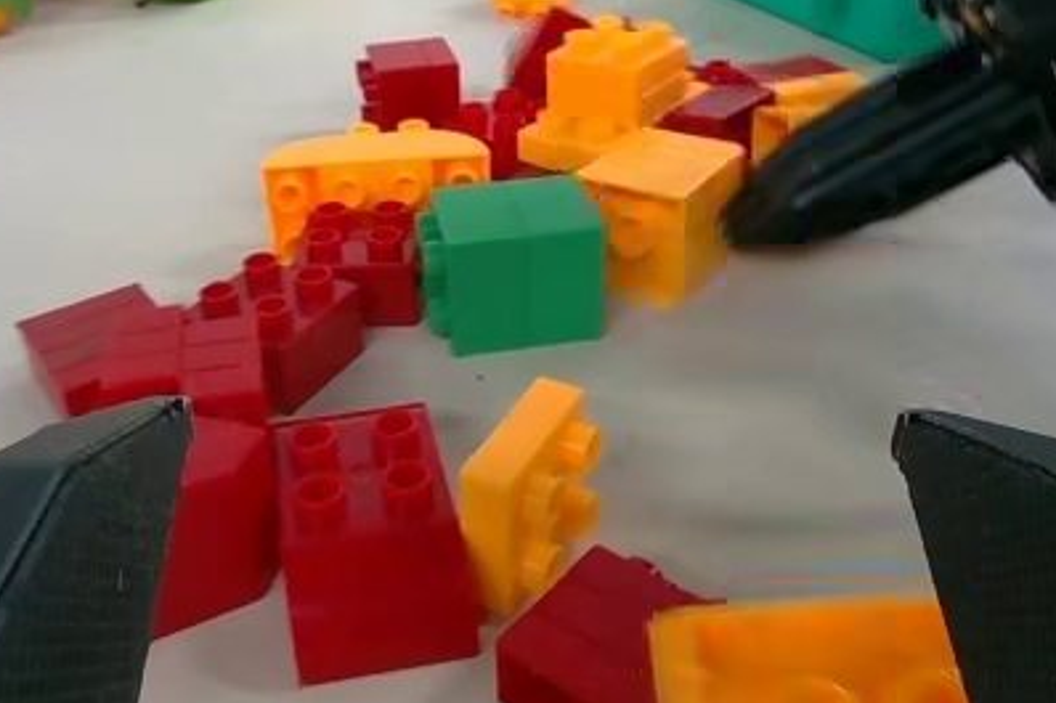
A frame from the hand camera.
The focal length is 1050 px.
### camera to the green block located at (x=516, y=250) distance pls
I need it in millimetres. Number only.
228

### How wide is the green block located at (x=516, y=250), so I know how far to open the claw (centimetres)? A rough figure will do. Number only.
4

